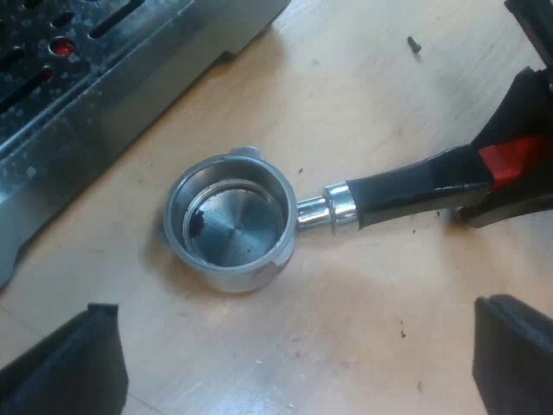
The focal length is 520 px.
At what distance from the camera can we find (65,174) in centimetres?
22.8

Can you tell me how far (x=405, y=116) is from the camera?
340 mm

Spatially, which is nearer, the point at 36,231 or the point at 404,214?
the point at 36,231

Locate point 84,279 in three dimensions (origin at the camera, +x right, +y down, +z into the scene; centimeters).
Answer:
(-9.3, 2.7, 24.5)

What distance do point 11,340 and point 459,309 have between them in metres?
0.219

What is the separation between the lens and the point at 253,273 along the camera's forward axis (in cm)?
23.3

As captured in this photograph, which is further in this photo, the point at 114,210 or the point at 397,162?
the point at 397,162

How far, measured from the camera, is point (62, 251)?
249 millimetres

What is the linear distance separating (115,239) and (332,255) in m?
0.112

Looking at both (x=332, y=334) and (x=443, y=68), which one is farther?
(x=443, y=68)

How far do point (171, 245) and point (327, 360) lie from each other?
94mm

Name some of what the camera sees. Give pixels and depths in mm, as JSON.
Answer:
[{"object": "table", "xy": [363, 78], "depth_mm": 347}, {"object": "espresso machine", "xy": [104, 95], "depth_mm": 231}, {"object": "holder", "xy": [229, 220], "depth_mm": 256}]

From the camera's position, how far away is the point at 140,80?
0.244 m

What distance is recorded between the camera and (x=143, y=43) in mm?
245

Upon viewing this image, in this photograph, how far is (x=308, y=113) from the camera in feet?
1.057

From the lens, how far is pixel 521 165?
0.265 meters

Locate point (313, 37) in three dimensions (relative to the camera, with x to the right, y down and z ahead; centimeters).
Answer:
(2.0, -12.3, 35.3)

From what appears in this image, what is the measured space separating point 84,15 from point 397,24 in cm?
22.4
